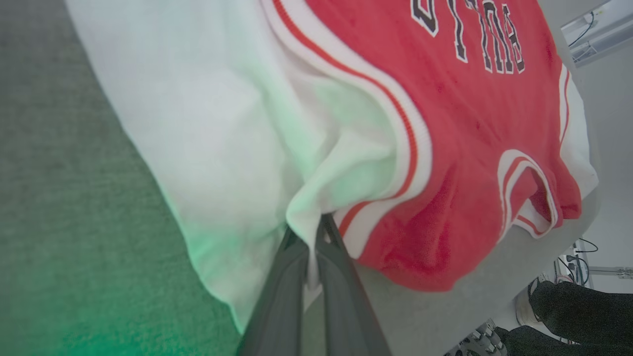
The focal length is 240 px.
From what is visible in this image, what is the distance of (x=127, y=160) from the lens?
69mm

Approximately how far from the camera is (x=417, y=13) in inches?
5.33

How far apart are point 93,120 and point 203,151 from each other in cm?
3.0

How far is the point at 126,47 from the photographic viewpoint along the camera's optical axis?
68 millimetres

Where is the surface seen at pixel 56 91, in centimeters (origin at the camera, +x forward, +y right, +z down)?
(6.1, -6.9, -2.1)

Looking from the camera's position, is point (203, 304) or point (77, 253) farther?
point (203, 304)

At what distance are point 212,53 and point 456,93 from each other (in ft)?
0.43

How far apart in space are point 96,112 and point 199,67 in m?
0.03

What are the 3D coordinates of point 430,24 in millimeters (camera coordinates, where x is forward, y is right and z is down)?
(140, 68, -86)

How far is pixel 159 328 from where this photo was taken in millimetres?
75

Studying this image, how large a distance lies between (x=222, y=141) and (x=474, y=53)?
0.579 ft

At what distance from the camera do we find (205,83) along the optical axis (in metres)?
0.08

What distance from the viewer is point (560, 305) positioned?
0.69 m

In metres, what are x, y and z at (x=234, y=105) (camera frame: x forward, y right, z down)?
(0.082, -0.027, -0.022)

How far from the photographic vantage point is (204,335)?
0.270 ft

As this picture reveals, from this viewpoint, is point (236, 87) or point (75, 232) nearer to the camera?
point (75, 232)

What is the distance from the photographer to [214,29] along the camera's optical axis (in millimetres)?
79

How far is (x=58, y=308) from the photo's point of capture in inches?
2.40

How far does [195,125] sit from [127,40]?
30 mm
